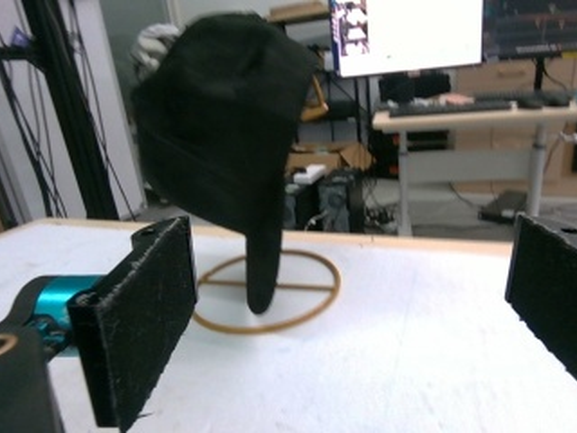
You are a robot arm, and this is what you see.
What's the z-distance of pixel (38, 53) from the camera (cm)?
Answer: ~134.3 cm.
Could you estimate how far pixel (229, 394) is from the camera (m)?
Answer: ~0.280 m.
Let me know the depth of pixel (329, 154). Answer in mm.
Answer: ~2746 mm.
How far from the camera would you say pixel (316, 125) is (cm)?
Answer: ~352.3 cm.
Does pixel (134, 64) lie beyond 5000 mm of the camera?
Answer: Nope.
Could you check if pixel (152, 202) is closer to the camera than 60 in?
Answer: Nope.
